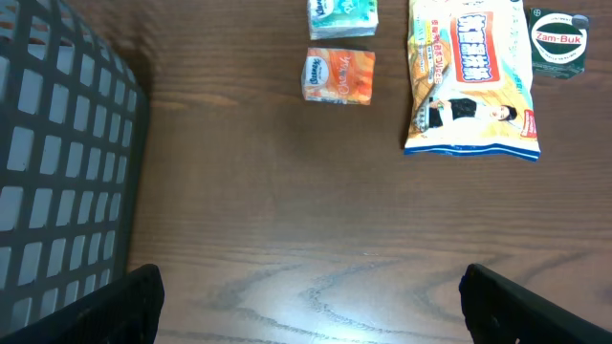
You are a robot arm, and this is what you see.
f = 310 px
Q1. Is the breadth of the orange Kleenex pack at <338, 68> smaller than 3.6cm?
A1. No

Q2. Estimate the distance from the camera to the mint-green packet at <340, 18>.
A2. 32.9cm

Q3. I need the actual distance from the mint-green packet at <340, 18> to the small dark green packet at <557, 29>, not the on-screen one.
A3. 22.7cm

